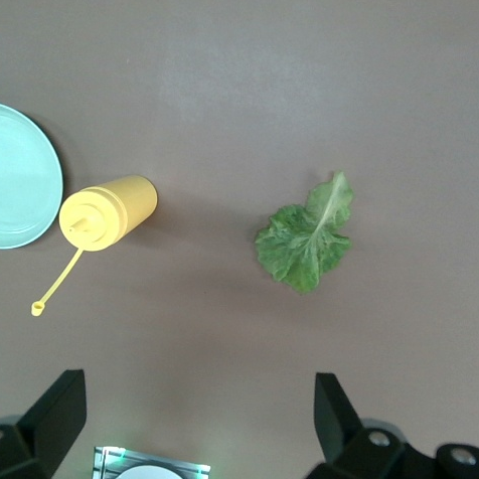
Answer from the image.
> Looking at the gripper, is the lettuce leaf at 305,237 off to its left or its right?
right
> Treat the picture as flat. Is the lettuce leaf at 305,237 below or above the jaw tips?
above
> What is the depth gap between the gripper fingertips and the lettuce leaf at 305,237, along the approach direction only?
14.5in
